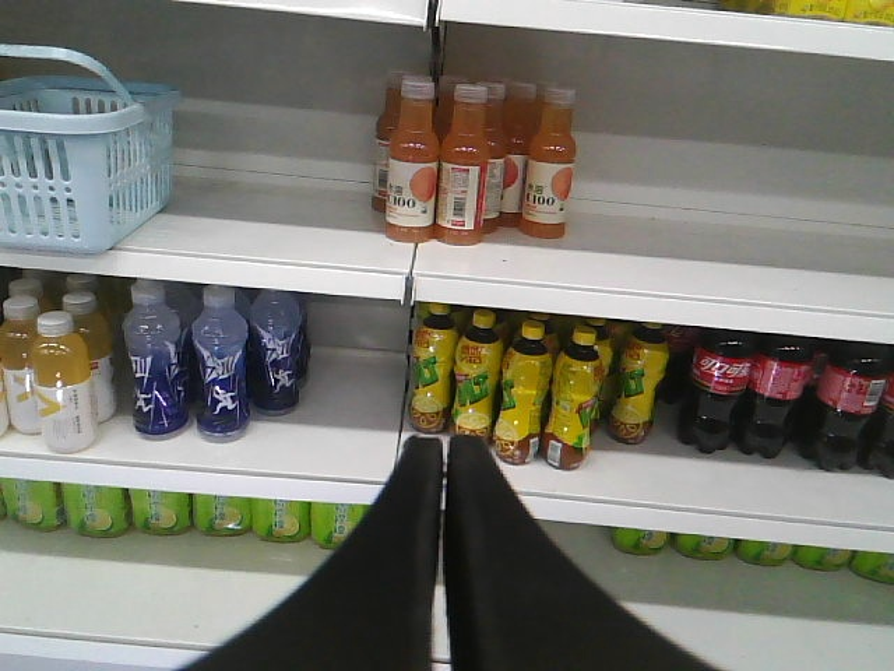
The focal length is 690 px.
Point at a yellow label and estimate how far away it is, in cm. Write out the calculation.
Location: (477, 369)
Opposite edges: (456, 384), (495, 389)
Apparent size = √((495 − 456)² + (389 − 384)²) = 39 px
Physical size ≈ 5.4 cm
Depth = focal length × physical size / apparent size = 690 × 5.4 / 39 = 95.5 cm
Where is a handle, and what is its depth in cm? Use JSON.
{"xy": [63, 52], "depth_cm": 67.4}
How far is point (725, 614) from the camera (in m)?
1.08
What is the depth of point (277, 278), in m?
0.79
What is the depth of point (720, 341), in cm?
97.9
